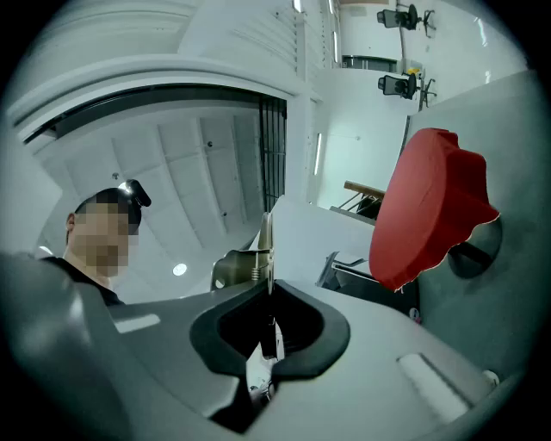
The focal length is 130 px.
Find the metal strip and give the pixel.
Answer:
(265, 245)

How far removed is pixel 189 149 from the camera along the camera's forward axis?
3.65 m

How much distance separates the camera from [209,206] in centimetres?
508.4

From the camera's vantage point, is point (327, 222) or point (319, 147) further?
point (319, 147)

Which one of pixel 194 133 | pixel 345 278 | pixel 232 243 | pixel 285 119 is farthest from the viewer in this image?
pixel 232 243

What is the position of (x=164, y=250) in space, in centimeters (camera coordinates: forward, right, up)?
(396.3, -425.6, -123.4)

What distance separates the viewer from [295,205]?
1.83 meters

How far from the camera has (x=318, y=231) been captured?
1748 millimetres

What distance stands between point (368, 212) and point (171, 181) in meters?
5.73

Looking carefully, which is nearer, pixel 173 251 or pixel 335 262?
pixel 335 262

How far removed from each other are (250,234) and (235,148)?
13.468 feet

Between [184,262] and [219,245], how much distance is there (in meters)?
1.72

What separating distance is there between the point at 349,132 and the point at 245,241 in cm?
594.4

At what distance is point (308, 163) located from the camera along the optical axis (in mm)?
3701

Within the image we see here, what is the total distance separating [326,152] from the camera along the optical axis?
3.56 m

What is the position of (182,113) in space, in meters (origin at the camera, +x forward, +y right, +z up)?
(2.819, -2.888, 3.206)

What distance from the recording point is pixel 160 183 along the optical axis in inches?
129.70

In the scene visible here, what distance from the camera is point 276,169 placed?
12.211 feet
